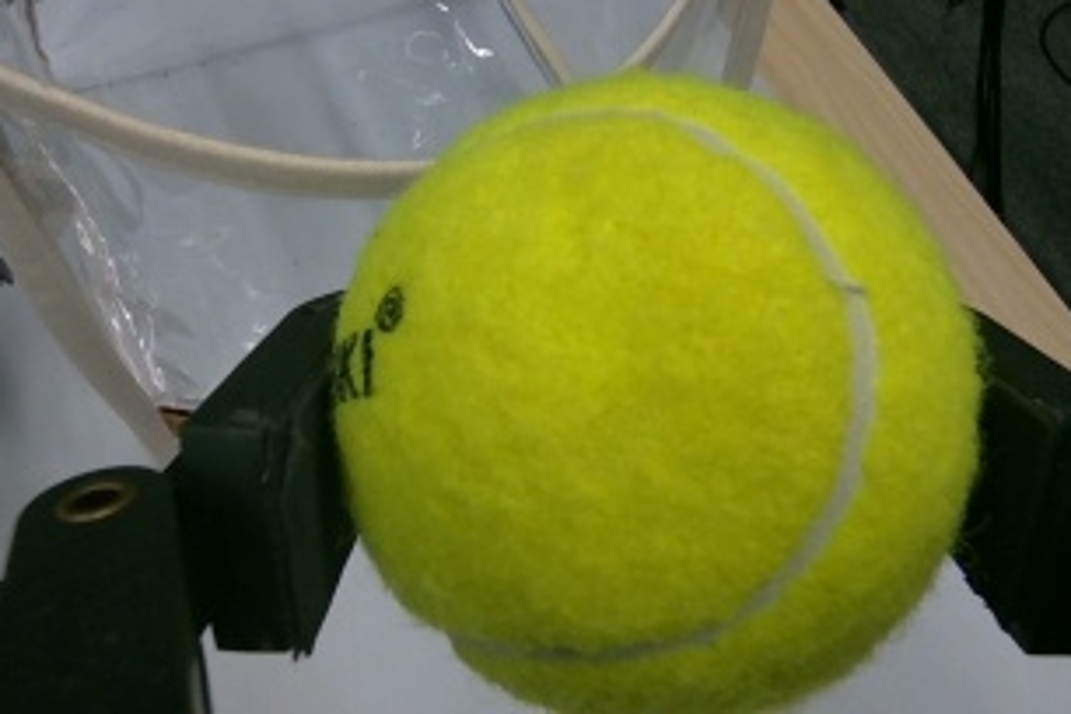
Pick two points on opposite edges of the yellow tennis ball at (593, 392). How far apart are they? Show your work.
Actual span ≈ 6.0 cm
Endpoints: (334, 392), (978, 392)
Span in pixels = 978 − 334 = 644 px
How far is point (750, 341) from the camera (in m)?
0.060
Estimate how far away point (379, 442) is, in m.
0.070
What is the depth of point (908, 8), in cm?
143.8
